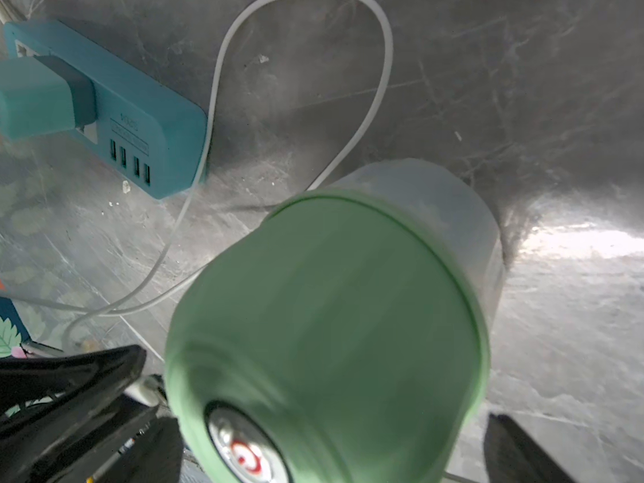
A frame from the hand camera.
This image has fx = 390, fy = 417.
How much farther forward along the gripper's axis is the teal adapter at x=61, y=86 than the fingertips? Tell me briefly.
15.3 cm.
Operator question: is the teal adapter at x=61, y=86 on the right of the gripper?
no
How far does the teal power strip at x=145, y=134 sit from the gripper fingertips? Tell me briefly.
Estimated at 18.1 cm.
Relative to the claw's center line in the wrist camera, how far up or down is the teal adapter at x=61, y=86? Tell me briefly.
Looks like 5.4 cm up.
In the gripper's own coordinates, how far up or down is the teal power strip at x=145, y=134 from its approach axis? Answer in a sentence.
Move the gripper 3.1 cm up.
